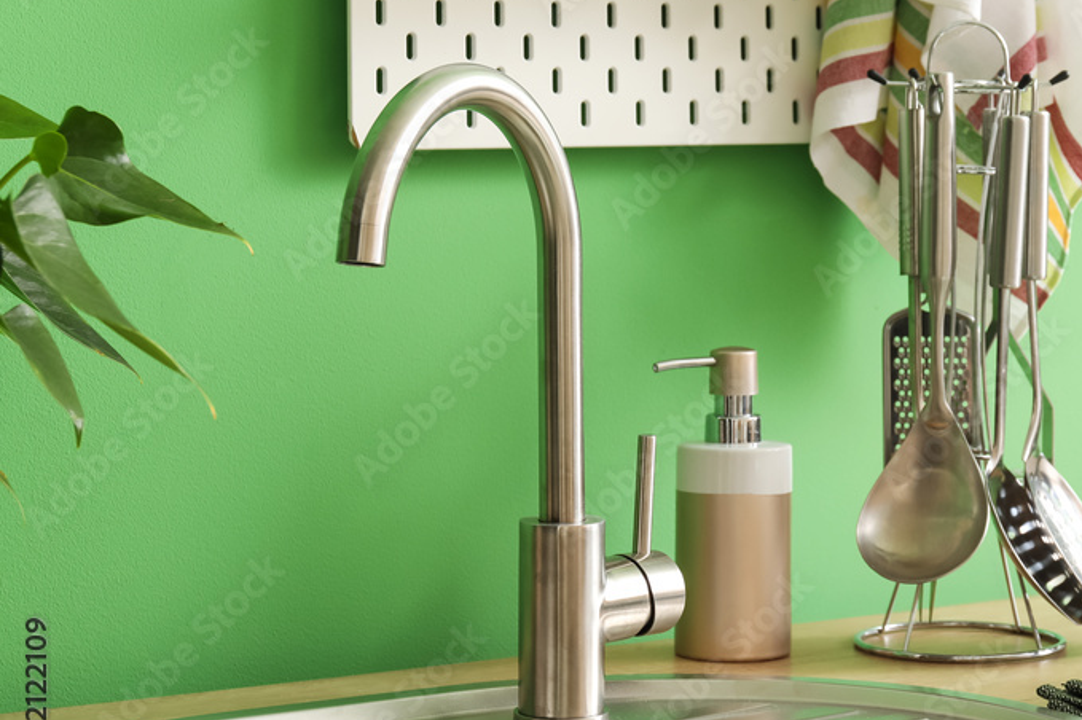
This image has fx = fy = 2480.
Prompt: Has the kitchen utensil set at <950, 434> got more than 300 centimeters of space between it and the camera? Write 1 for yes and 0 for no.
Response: 0

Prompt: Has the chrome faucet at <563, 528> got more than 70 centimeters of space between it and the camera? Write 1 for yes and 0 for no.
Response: 1

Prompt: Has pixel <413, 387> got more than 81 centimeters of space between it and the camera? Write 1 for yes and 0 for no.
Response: 1

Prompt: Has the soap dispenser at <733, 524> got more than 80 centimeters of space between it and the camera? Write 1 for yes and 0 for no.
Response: 1

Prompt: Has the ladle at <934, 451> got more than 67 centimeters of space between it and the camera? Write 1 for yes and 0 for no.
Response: 1

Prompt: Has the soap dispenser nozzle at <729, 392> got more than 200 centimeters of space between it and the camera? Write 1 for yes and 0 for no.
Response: 0

